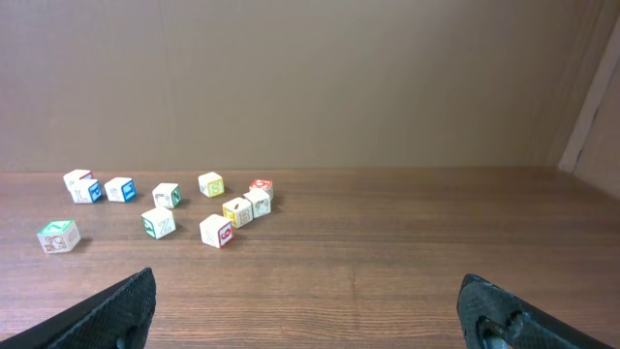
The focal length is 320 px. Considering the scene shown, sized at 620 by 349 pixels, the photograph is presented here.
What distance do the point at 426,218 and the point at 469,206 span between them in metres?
0.090

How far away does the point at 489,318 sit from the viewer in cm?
7.9

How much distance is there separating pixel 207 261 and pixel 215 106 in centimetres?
31.1

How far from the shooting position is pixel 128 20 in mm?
521

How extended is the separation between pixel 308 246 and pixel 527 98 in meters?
0.516

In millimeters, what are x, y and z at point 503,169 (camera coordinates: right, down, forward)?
(404, -10, 641)

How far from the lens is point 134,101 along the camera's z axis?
0.579 m

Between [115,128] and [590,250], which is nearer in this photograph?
[590,250]

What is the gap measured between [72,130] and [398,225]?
622mm

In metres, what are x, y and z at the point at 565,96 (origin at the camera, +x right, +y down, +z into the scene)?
(0.494, -0.148, 0.594)

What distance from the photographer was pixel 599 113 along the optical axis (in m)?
0.573

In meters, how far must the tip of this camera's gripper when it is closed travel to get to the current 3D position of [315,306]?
0.250

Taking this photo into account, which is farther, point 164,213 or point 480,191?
point 480,191

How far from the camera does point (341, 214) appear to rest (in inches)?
18.96

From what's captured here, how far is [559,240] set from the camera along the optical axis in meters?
0.420

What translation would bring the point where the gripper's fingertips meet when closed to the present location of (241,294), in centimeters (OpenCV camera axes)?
(-7.0, 9.5, 24.4)

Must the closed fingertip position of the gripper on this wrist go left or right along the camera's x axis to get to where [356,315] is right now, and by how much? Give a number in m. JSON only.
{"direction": "right", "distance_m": 0.049}

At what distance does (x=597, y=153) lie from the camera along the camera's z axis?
1.883ft

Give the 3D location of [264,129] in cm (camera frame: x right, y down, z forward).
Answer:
(-8.1, -8.6, 60.9)

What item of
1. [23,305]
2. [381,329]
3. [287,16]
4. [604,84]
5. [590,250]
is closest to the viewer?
[381,329]

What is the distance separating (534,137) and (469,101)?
0.167 metres

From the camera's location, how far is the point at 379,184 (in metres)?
0.576

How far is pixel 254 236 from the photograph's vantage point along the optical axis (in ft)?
1.419

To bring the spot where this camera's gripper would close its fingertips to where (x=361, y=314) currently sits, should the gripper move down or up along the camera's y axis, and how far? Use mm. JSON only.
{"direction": "down", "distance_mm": 106}

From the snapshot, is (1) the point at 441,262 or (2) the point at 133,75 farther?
(2) the point at 133,75

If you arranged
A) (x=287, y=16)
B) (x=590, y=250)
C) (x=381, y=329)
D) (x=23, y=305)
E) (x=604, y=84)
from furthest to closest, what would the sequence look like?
1. (x=604, y=84)
2. (x=287, y=16)
3. (x=590, y=250)
4. (x=23, y=305)
5. (x=381, y=329)

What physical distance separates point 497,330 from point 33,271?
0.480 m
